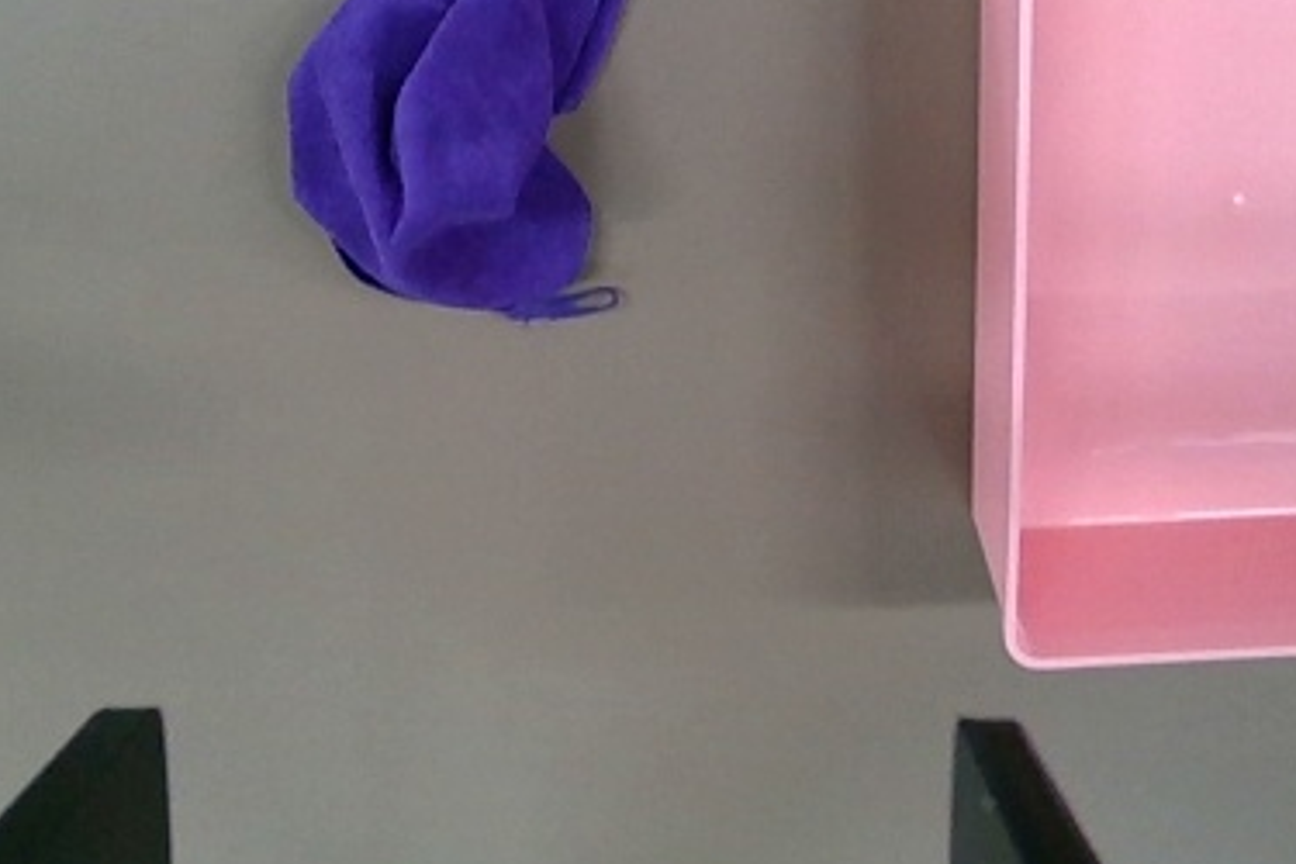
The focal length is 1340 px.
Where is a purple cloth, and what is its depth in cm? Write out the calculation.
Position in the image: (464, 108)
Edge pixels: (287, 100), (560, 114)
Span in pixels = sqrt((560 - 287)^2 + (114 - 100)^2) = 273 px
Real span: about 10.6 cm
Distance from the camera = focal length * real span / span in pixels = 1340 * 10.6 / 273 = 52.0 cm
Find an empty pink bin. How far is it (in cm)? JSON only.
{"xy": [1000, 219], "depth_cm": 51.3}
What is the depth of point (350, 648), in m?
0.63
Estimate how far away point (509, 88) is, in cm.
50.7
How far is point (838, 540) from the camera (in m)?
0.62
